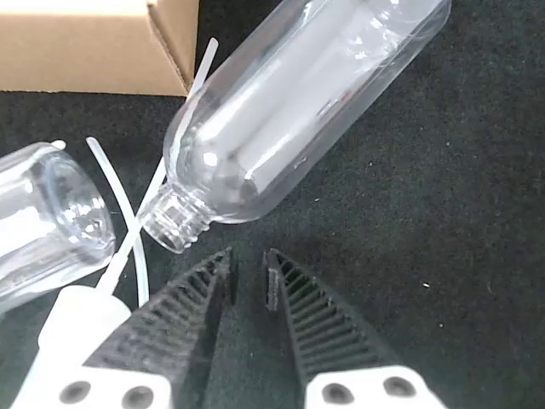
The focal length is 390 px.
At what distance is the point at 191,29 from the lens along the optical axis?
0.444ft

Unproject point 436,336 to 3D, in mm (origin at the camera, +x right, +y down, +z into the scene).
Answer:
(58, 47, 134)

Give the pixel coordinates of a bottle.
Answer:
(298, 111)

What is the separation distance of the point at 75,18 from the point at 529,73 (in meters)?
0.15

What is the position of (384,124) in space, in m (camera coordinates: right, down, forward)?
(0.042, -0.027, 0.140)

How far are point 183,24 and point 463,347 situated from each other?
143 mm

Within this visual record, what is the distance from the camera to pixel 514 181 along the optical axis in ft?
0.45

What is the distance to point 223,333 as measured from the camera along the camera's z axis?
0.14 m

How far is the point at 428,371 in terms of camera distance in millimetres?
133

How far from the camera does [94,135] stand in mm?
144

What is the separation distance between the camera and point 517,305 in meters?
0.13

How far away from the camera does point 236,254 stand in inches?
5.43

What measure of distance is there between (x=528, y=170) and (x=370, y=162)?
0.06 m

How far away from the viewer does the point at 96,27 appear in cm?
10.0

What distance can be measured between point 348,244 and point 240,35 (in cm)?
8.7
